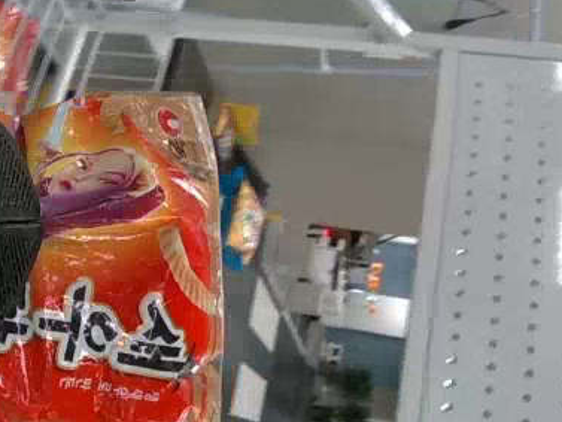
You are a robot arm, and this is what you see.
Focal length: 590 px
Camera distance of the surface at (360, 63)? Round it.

Around 185 centimeters.

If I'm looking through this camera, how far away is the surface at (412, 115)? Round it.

Around 182 centimeters.

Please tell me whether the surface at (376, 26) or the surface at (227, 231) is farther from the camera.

The surface at (227, 231).

